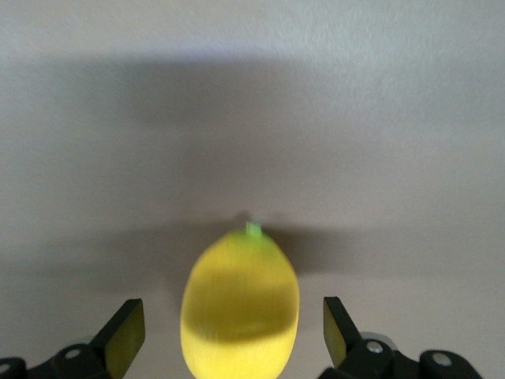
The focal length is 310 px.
[INFO] jaw tip to the lemon at (241, 302) distance (m): 0.033
